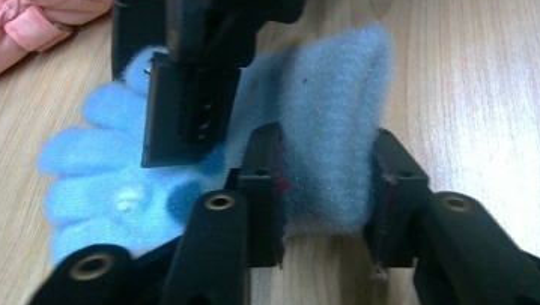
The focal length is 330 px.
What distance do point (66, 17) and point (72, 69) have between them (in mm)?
28

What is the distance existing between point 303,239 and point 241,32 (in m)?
0.069

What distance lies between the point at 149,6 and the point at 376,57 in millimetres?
93

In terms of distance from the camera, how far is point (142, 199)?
11.8cm

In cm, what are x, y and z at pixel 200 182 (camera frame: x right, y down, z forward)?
(-2.1, 0.9, 10.0)

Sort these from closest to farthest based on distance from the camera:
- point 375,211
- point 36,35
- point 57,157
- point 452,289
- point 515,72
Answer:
point 452,289, point 375,211, point 515,72, point 57,157, point 36,35

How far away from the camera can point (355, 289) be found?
0.099m

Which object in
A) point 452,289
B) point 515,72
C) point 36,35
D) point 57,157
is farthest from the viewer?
point 36,35

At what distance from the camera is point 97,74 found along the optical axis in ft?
0.582

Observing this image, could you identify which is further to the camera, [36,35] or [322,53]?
[36,35]

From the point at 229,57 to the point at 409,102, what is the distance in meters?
0.076

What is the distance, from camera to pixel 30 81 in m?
0.192

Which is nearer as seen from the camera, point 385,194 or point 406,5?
point 385,194

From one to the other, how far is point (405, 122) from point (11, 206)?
0.175 metres

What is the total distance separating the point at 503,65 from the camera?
0.113 metres

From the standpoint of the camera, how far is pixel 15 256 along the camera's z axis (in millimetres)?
143

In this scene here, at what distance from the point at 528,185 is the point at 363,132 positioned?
5.8 cm

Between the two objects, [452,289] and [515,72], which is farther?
[515,72]

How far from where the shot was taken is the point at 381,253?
0.251ft

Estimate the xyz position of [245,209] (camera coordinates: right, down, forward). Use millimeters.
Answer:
(-5, 12, 68)

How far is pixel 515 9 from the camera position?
0.121 metres

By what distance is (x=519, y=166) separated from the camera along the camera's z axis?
0.098m

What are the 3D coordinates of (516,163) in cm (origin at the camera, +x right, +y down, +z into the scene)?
(7.9, 0.3, 9.9)
